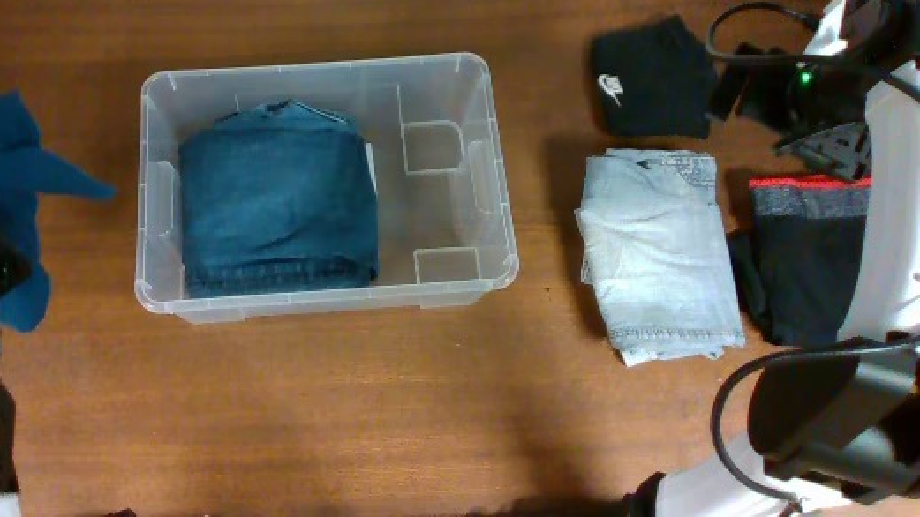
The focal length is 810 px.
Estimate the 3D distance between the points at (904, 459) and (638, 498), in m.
0.281
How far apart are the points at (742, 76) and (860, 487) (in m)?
0.344
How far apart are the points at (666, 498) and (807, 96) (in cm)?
34.4
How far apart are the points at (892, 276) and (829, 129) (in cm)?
21.9
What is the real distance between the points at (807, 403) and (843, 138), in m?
0.298
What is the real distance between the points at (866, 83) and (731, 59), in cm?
17.6
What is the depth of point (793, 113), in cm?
64.5
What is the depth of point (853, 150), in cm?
65.8
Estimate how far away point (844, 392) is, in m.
0.428
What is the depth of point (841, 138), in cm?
66.0
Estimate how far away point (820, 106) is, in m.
0.611
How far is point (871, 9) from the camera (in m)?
0.513
